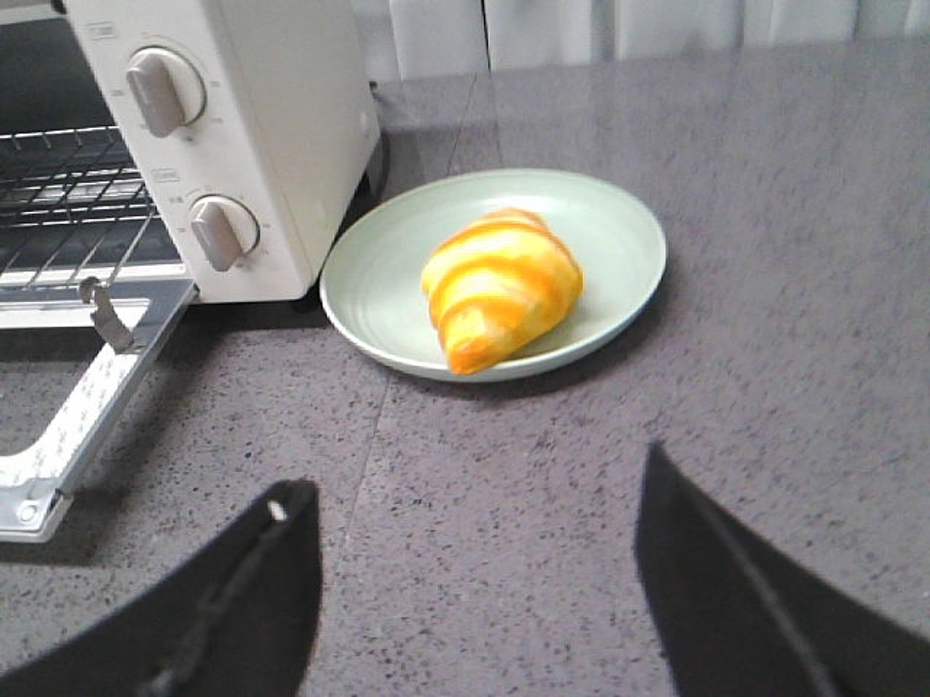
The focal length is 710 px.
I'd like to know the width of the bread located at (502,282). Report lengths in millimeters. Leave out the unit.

77

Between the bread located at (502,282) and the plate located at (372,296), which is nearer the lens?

bread

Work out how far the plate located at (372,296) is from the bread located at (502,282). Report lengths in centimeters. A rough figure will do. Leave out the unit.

12

